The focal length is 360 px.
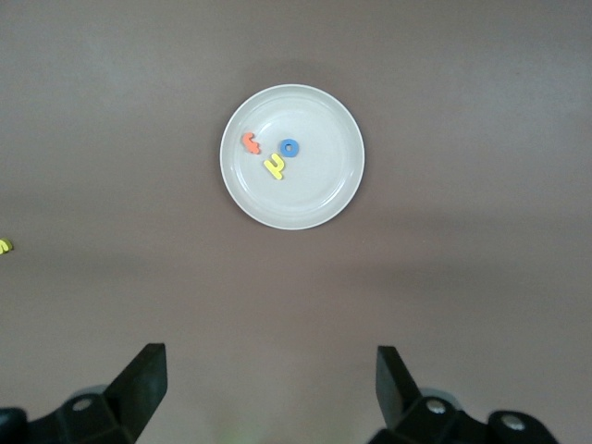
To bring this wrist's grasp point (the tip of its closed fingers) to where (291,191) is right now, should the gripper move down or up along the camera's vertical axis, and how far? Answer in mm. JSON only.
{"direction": "up", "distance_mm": 107}

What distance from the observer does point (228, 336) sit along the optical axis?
1.915 ft

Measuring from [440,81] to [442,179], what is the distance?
0.14 m

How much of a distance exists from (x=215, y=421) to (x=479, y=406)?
1.514ft

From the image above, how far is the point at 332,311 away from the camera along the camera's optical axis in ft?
1.88

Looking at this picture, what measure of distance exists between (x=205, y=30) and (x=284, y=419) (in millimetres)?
627

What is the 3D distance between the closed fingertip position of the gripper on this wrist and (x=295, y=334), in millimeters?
436

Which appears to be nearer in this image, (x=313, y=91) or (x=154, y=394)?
(x=154, y=394)

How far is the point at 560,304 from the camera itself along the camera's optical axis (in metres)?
0.57

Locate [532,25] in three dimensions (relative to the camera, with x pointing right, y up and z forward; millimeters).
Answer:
(312, 264, 474)

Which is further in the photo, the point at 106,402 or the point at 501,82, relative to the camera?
the point at 501,82

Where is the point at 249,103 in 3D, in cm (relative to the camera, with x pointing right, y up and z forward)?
(-6.5, 15.9, 47.3)

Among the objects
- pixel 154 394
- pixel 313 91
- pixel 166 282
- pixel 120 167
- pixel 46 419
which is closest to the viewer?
pixel 46 419

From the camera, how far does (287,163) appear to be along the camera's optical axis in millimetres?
512

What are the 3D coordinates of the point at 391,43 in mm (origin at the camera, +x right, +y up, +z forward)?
(125, 242, 478)

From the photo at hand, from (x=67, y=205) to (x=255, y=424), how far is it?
47.6 cm

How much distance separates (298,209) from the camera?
0.52 m

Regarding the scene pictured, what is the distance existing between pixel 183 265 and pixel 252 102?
0.871 ft

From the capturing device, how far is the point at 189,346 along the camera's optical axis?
588 millimetres

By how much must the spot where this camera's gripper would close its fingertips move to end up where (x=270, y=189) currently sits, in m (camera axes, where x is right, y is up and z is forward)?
(-0.029, 0.109, 0.356)

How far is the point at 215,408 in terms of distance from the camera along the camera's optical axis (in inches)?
24.35

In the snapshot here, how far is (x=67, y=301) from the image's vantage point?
56.8 centimetres

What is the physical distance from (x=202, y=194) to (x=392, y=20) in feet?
1.16

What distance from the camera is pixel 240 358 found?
0.59 m

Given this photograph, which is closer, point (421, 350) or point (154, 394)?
point (154, 394)

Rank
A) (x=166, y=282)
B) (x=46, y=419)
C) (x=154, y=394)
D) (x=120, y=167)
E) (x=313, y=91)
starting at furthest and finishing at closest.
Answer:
(x=166, y=282)
(x=120, y=167)
(x=313, y=91)
(x=154, y=394)
(x=46, y=419)

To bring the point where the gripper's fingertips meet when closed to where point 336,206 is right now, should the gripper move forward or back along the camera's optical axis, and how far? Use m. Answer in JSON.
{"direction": "forward", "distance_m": 0.349}
